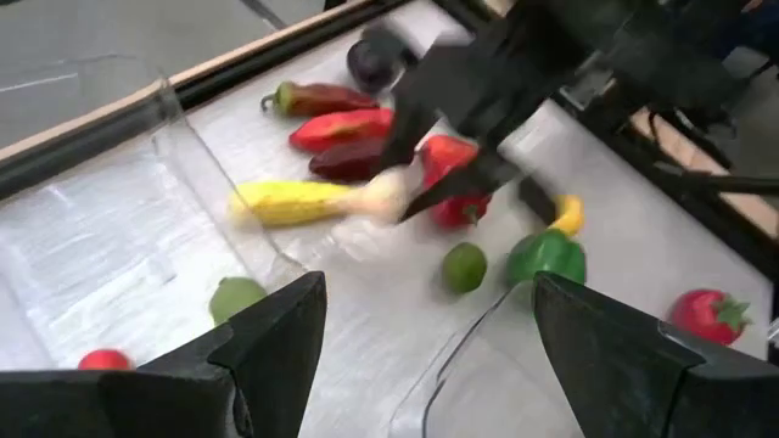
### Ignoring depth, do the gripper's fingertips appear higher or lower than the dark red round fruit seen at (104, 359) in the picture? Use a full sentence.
The gripper's fingertips are higher in the picture.

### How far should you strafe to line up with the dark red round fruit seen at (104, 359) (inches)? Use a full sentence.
To line the gripper up with the dark red round fruit seen at (104, 359), it needs to move 8.8 in left.

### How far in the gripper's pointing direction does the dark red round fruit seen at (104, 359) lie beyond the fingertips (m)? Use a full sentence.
The forward offset of the dark red round fruit seen at (104, 359) from the gripper's fingertips along the tool axis is 0.138 m.

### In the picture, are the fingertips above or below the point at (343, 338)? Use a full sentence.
In the picture, the fingertips are above the point at (343, 338).

